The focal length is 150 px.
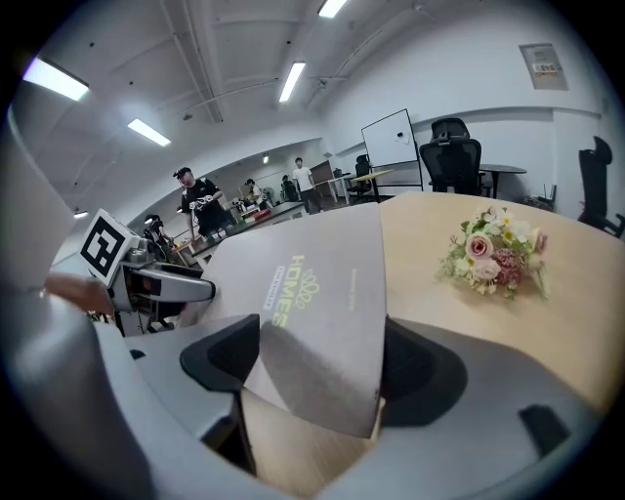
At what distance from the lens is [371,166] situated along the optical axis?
9.806 ft

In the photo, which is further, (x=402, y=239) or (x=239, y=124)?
(x=239, y=124)

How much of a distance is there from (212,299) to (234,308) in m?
0.051

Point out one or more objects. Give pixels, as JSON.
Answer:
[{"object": "cover", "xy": [312, 282]}]

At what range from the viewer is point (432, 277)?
20.7 cm

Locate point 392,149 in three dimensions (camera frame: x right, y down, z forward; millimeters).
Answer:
(1378, -1813, 2306)

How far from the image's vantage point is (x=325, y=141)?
4.010 m

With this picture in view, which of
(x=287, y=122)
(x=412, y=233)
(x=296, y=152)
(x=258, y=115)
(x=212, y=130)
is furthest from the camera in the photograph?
(x=296, y=152)

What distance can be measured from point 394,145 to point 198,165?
4597mm

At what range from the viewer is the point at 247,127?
3095mm

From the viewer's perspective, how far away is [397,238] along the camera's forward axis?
1.134ft

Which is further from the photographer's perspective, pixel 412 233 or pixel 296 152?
pixel 296 152

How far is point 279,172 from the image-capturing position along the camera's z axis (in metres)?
5.315

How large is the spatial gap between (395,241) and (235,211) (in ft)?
16.426

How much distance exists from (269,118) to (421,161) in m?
3.962

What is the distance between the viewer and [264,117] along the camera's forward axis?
315.8 centimetres

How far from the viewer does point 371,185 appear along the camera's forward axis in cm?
337.1

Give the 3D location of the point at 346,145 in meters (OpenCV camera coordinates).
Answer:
(0.741, -2.730, 3.472)
